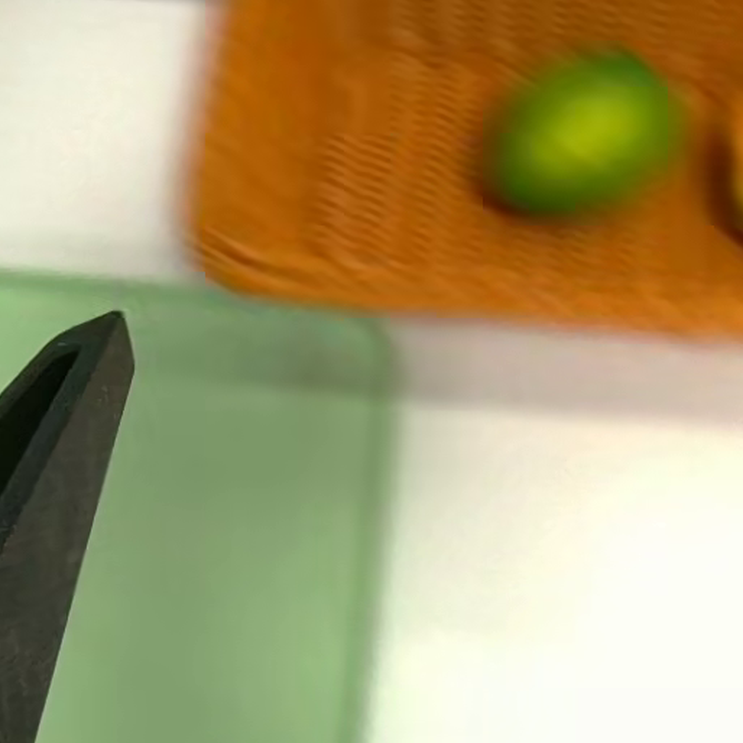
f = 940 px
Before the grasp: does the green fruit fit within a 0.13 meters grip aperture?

yes

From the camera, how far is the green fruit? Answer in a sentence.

The distance between the lens and the green fruit is 0.374 meters.

